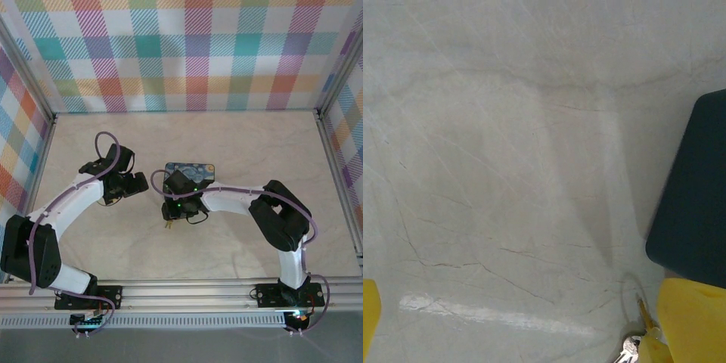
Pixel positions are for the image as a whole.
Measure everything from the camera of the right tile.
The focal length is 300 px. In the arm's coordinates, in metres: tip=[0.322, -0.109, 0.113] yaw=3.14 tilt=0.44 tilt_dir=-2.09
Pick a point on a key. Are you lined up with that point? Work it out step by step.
Key: pixel (629, 350)
Going straight down, the gripper lands at: (482, 226)
Offset right in the picture: about 0.106 m
Offset up in the picture: about -0.099 m
Picture right, in the arm's axes = (cos(yaw), sin(yaw)) = (cos(3.14), sin(3.14)) = (-1.000, 0.002)
Picture up, in the arm's axes = (-sin(yaw), cos(yaw)) = (-0.002, -1.000)
Move = offset right * picture right + offset up * picture up = 0.106 * (-1.000, 0.002) + (-0.099) * (-0.002, -1.000) = (-0.106, 0.099) m
New position = tip + move = (0.322, -0.109) + (-0.106, 0.099) = (0.216, -0.010) m
Length of the move = sqrt((-0.106)^2 + 0.099^2) = 0.145 m
Lined up (within 0.02 m)? 0.145 >= 0.02, so no
